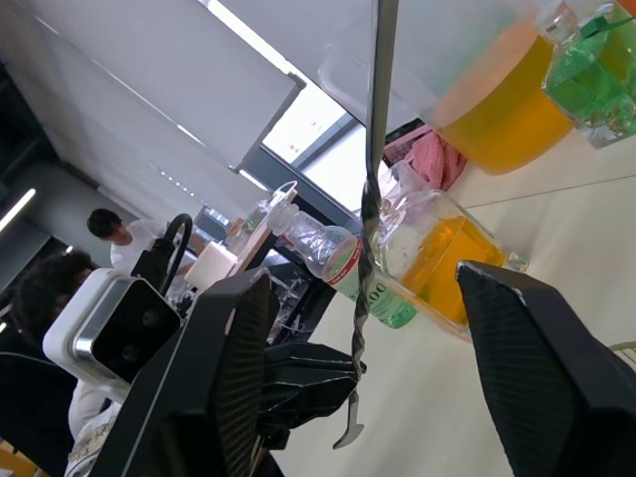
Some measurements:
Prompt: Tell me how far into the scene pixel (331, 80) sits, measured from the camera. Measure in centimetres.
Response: 55.5 cm

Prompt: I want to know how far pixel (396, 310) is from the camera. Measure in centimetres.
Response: 50.9 cm

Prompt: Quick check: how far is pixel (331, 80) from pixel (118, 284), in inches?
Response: 16.9 in

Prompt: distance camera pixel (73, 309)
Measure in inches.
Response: 7.9 in

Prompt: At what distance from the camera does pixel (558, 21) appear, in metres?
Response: 0.389 m

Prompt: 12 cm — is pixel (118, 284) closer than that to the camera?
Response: Nope

